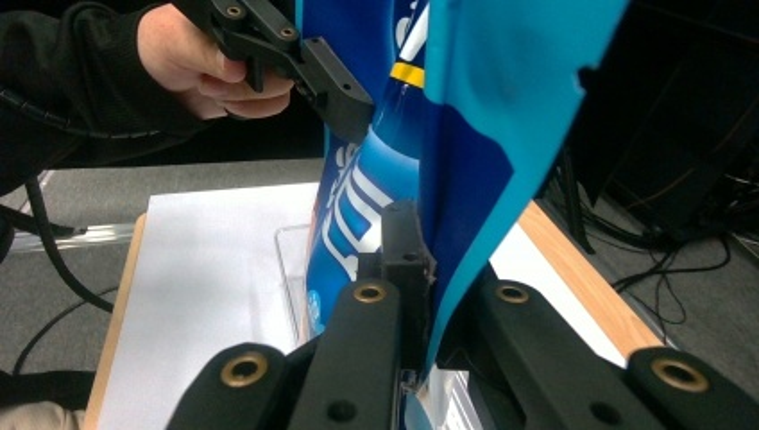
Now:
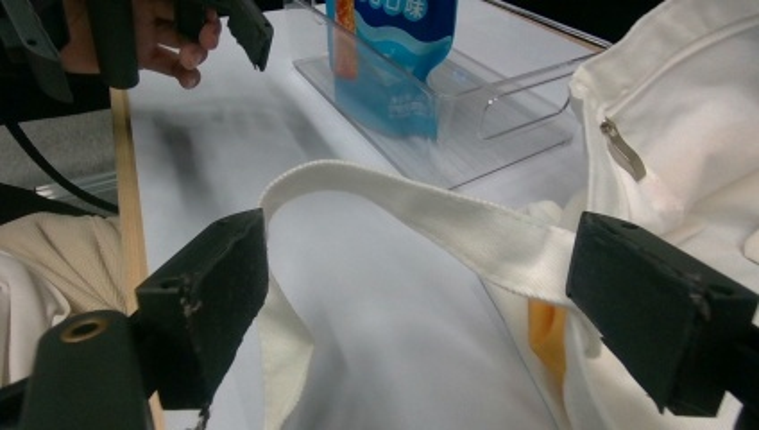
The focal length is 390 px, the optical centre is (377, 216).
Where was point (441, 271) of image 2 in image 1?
out of view
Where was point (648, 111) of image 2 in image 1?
out of view
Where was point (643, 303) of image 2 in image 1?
on the gripper
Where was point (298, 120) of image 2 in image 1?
hidden
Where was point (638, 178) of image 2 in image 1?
out of view
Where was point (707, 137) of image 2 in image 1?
out of view
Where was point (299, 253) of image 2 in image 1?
out of view
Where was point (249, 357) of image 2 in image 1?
out of view
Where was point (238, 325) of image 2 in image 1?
on the gripper
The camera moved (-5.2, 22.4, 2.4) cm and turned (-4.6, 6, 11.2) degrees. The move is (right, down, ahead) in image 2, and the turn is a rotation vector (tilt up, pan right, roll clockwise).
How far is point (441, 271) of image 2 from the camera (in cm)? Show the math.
Match in image 1: out of view, so can't triangulate
Depth by eye: about 22.6 cm
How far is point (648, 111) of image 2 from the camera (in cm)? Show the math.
Match in image 1: out of view, so can't triangulate
Depth by eye: about 20.0 cm
